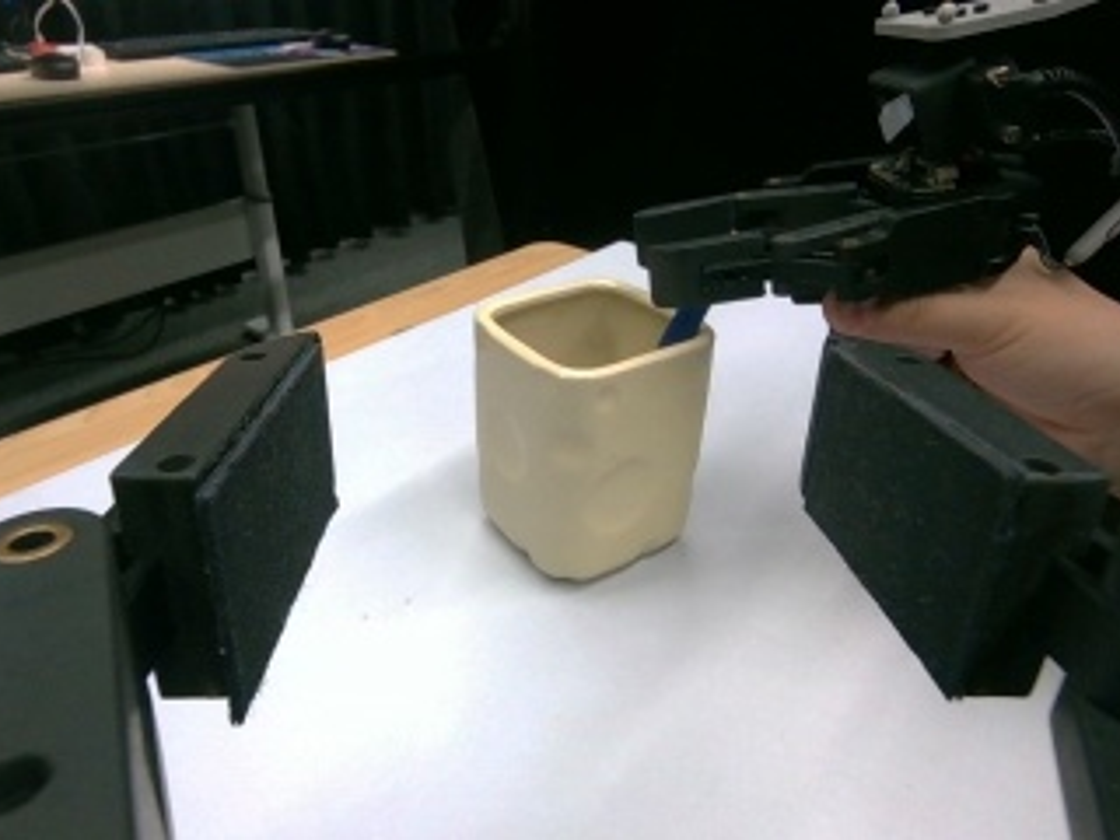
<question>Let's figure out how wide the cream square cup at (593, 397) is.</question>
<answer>around 9.5 cm</answer>
